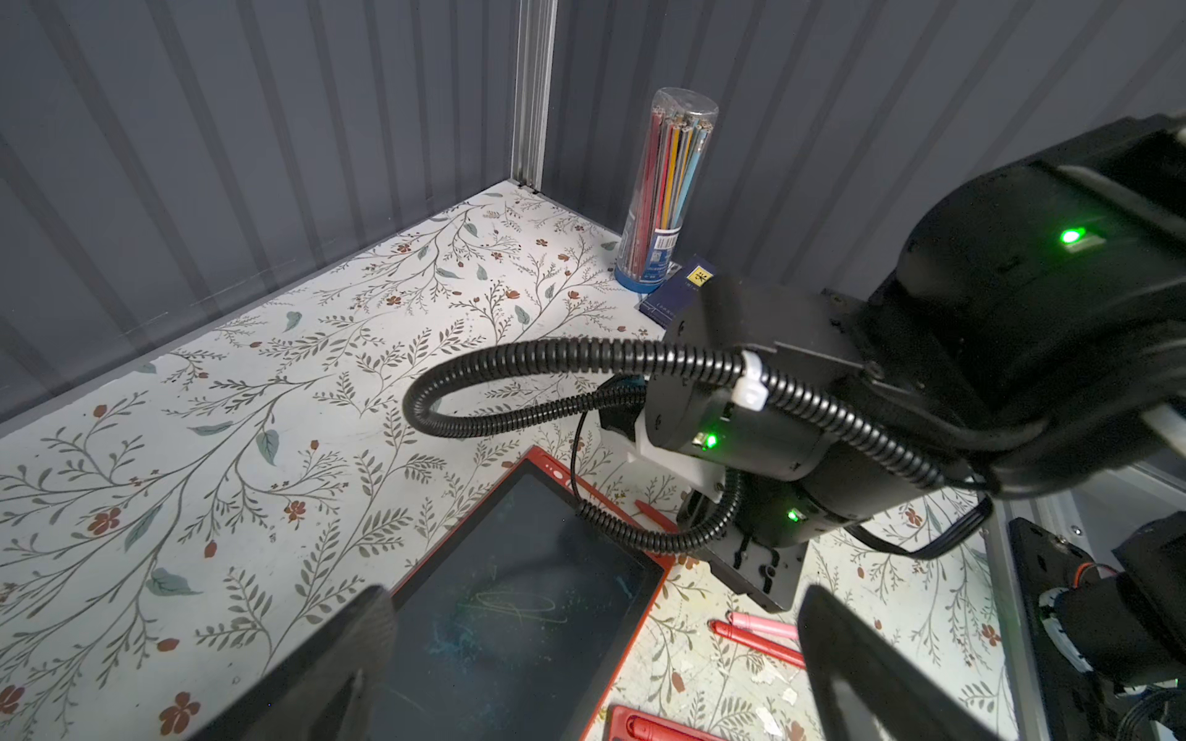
need width of the pencil tube seen at 677,129
=> about 63 mm
Estimate the distance from the camera to the tablet seen at 525,603.
=> about 280 mm
Camera distance of the pencil tube seen at 677,129?
=> about 412 mm
Checking: how far is the red stylus seen at 723,628 from my camera right now?
=> about 295 mm
